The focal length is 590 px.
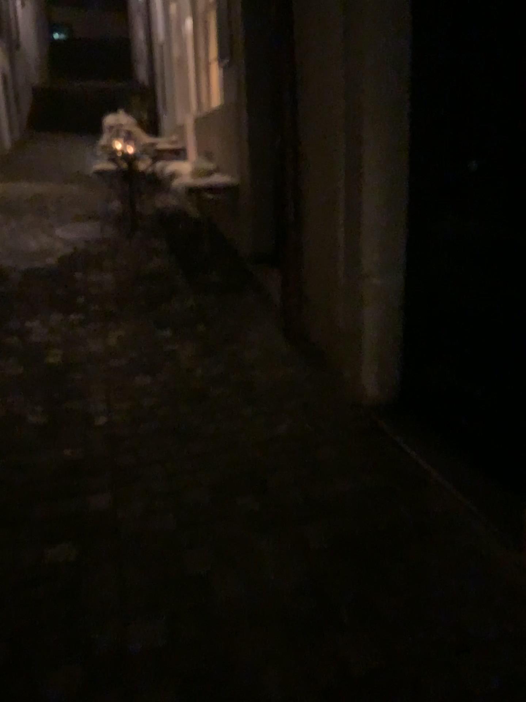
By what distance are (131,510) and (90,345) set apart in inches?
55.9

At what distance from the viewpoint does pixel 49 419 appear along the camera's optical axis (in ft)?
8.03

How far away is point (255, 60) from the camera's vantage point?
295 centimetres

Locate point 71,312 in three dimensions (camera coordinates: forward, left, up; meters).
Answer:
(3.63, 1.18, 0.19)

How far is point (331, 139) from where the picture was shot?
2.59 metres

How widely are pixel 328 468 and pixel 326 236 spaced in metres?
1.15

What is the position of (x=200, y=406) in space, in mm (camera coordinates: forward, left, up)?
(2557, 269, -272)

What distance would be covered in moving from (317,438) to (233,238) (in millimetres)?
2855

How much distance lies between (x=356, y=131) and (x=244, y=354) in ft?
4.10

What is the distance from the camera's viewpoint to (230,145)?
462cm

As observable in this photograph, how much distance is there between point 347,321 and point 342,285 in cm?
16

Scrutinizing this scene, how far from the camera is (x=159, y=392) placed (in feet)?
8.80

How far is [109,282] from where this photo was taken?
416 centimetres

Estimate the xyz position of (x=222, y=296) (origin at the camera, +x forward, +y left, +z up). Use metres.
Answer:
(3.82, 0.26, 0.31)

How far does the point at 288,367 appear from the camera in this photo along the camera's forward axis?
2.87 m

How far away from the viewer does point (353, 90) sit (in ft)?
7.22

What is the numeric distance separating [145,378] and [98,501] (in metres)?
0.90

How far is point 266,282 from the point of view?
3.92m
